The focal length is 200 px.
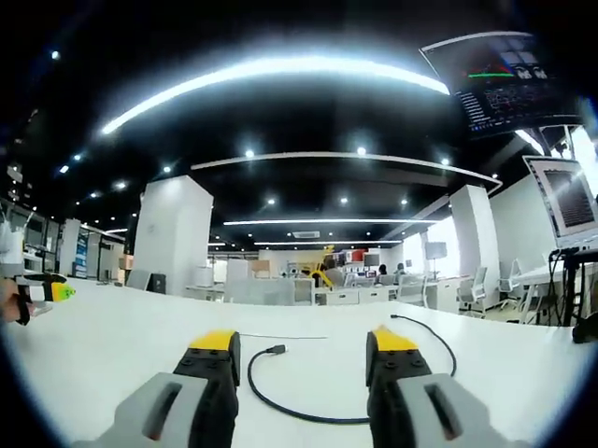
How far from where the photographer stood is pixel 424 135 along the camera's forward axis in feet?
7.53

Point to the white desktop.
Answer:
[121, 345]

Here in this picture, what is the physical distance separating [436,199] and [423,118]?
3.11 m

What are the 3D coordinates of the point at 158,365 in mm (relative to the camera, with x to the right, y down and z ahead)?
(-229, 207, 203)

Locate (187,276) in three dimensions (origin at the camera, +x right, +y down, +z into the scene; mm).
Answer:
(-1859, 652, 2800)

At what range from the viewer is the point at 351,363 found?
288mm

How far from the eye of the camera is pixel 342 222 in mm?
5507

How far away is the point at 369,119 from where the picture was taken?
7.288 ft

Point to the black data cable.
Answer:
[309,417]

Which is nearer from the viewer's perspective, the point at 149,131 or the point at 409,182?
the point at 149,131

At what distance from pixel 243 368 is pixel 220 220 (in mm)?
5688

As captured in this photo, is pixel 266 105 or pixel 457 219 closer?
pixel 266 105

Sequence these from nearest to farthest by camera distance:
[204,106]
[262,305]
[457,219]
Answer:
[262,305] → [204,106] → [457,219]

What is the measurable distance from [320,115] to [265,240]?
3950mm

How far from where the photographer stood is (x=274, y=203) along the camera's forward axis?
497.3 centimetres

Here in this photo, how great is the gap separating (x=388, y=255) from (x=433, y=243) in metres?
2.46

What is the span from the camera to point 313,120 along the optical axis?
233.3 centimetres

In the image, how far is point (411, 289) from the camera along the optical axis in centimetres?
229.2

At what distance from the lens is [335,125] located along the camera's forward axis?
2393 mm
